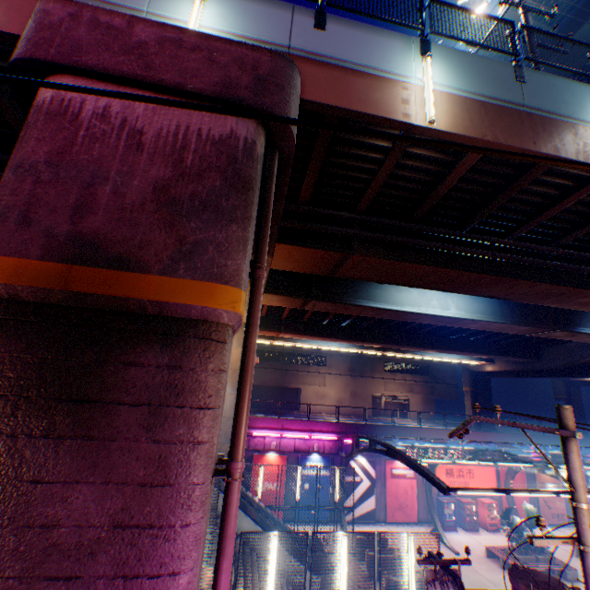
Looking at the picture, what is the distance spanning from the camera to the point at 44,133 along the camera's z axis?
12.9 feet

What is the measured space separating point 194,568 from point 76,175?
4849 mm

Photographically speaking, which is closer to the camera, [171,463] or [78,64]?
[171,463]

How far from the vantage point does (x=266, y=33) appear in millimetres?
6105

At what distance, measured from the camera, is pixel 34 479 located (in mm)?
2986

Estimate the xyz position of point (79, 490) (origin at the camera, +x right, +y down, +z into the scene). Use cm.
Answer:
(-221, 201, 303)

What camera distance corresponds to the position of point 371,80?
20.8 ft

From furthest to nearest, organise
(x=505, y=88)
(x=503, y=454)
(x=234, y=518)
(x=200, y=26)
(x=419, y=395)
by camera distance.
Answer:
(x=419, y=395), (x=503, y=454), (x=505, y=88), (x=200, y=26), (x=234, y=518)

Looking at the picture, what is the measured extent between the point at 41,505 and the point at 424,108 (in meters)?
8.76

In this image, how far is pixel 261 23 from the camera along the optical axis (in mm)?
6152

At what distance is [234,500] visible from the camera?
3.62 m

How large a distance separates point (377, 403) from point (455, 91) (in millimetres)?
48196

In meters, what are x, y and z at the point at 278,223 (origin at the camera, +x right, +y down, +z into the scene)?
(-0.36, -1.60, 6.62)

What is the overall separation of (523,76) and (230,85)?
289 inches

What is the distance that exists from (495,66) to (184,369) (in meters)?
9.60

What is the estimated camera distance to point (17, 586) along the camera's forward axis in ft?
9.04

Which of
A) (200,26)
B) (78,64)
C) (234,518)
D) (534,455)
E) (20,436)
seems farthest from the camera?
(534,455)

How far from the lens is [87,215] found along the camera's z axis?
373 cm

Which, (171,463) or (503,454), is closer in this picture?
(171,463)

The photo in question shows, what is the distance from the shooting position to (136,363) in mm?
3434

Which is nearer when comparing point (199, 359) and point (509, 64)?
point (199, 359)

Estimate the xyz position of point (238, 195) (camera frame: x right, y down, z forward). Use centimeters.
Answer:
(-81, -142, 423)

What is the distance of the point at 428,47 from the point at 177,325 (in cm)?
827
